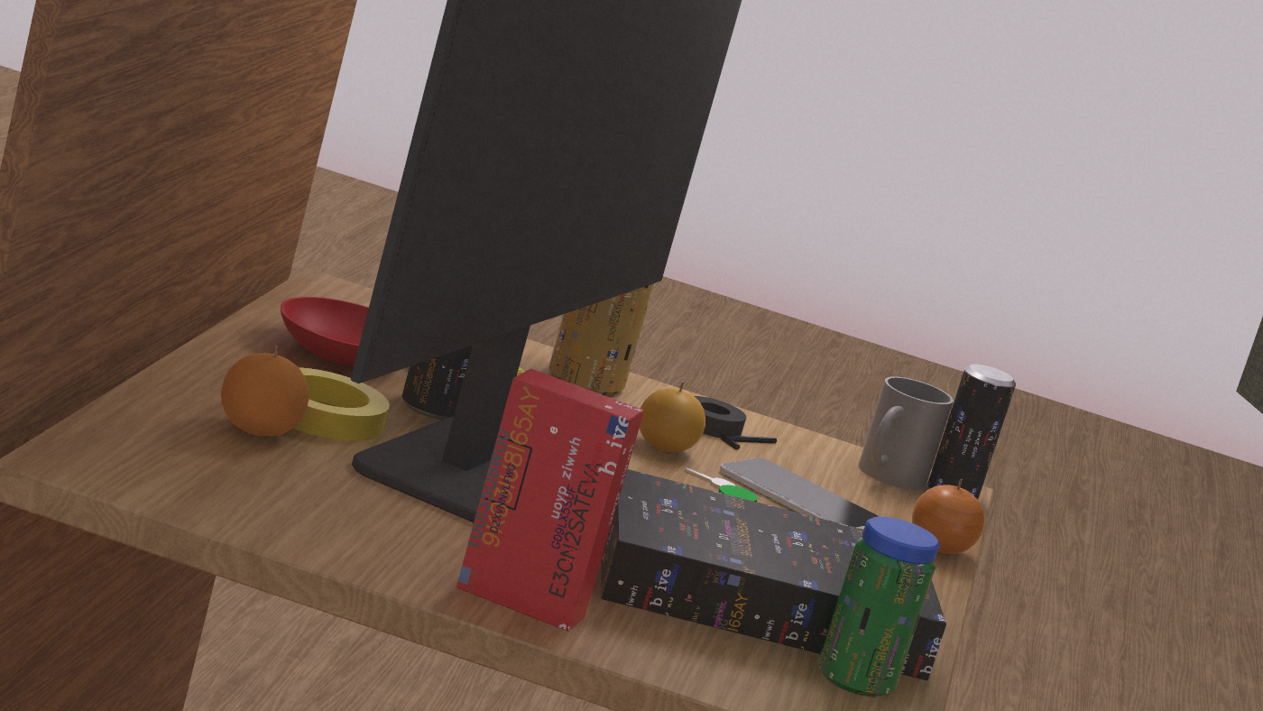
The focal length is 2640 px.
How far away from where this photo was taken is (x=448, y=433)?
239.1cm

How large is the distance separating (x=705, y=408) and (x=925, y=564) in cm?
63.8

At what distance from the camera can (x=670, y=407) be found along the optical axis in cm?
251.6

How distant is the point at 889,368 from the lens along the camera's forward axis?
679.3 cm

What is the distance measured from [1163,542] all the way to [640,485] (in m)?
3.925

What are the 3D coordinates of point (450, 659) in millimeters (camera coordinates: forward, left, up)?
(4288, 294, -493)

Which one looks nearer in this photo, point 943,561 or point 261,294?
point 943,561

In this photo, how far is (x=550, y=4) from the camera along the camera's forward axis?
6.854 feet

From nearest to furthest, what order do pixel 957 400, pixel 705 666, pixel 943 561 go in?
pixel 705 666, pixel 943 561, pixel 957 400

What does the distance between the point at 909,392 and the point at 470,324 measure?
0.663 metres

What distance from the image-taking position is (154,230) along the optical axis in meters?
2.334

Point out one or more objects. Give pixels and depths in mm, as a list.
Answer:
- jar [879,606]: 2062 mm
- box [738,567]: 2136 mm

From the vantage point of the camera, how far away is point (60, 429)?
2.167 m

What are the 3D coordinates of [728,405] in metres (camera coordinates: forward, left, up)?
(2.683, -0.099, -0.051)

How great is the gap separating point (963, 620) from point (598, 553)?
421mm

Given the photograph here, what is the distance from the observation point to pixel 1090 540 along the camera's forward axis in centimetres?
584.9

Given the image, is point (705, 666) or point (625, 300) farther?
point (625, 300)

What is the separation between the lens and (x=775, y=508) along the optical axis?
2.303 meters
